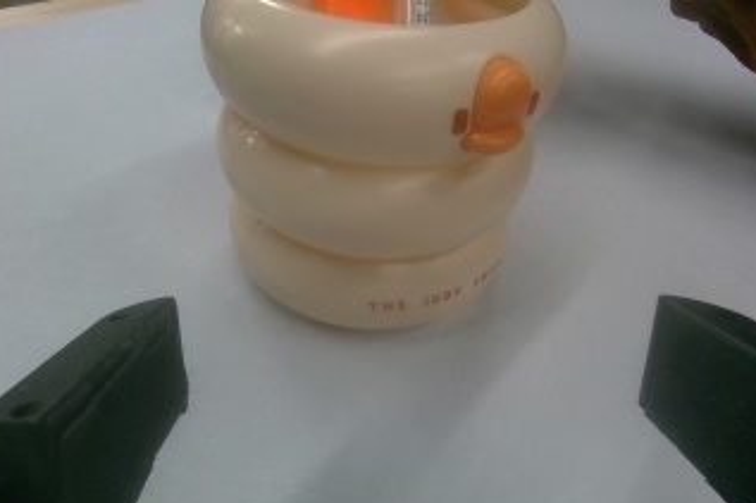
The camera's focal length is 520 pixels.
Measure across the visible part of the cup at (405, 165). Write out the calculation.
Physical size ≈ 9.0 cm
Endpoints: (222, 165), (530, 165)
Apparent size = 530 − 222 = 308 px
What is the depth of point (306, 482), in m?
0.143
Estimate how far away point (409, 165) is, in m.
0.128
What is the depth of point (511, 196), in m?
0.151
